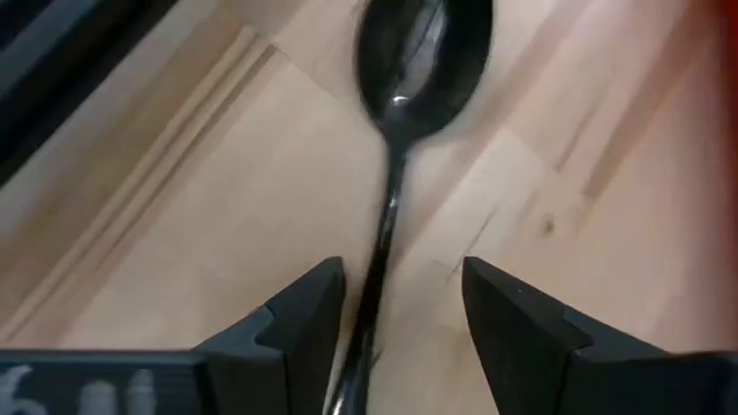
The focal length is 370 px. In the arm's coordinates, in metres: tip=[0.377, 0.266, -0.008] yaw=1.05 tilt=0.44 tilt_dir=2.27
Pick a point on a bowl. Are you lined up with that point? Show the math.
Bowl: pixel (426, 52)
Where the gripper would land: (406, 275)
Offset right in the picture ≈ 0.004 m
Offset up in the picture ≈ 0.062 m
Picture right, in the arm's axes = (cos(yaw), sin(yaw)) = (cos(1.05), sin(1.05)) = (0.498, 0.867)
Picture up, in the arm's axes = (-sin(yaw), cos(yaw)) = (-0.867, 0.498)
Move = offset right · picture right + offset up · picture up = 0.004 · (0.498, 0.867) + 0.062 · (-0.867, 0.498) = (-0.052, 0.034) m
New position = tip + move = (0.377, 0.266) + (-0.052, 0.034) = (0.325, 0.300) m
Length of the move = √((-0.052)² + 0.034²) = 0.062 m
Lined up (within 0.02 m)? 0.062 ≥ 0.02, so no
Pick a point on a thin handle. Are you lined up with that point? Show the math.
Thin handle: pixel (383, 249)
Where the gripper would land: (406, 275)
Offset right in the picture ≈ -0.008 m
Offset up in the picture ≈ 0.007 m
Picture right, in the arm's axes = (cos(yaw), sin(yaw)) = (cos(1.05), sin(1.05)) = (0.498, 0.867)
Picture up, in the arm's axes = (-sin(yaw), cos(yaw)) = (-0.867, 0.498)
Move = offset right · picture right + offset up · picture up = -0.008 · (0.498, 0.867) + 0.007 · (-0.867, 0.498) = (-0.010, -0.003) m
New position = tip + move = (0.377, 0.266) + (-0.010, -0.003) = (0.367, 0.263) m
Length of the move = √((-0.010)² + (-0.003)²) = 0.010 m
Lined up (within 0.02 m)? 0.010 < 0.02, so yes
